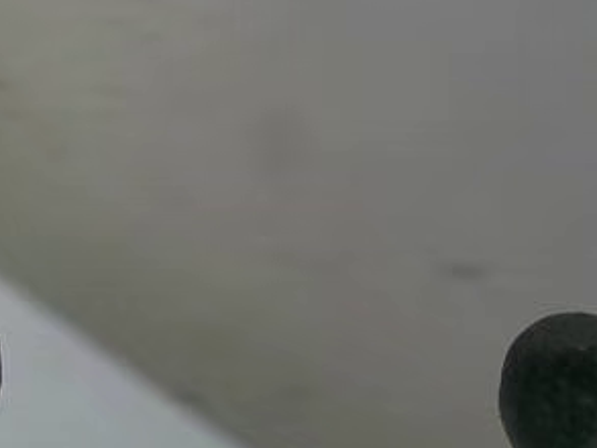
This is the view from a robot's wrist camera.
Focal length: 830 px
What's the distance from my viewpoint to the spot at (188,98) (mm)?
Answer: 740 millimeters
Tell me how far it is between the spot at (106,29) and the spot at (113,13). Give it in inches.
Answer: 0.6 inches
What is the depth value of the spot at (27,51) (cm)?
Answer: 81.0 centimeters
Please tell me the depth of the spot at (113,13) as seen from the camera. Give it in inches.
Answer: 30.1 inches
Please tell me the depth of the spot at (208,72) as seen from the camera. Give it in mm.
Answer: 739 millimeters
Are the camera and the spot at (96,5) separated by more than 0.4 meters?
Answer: Yes
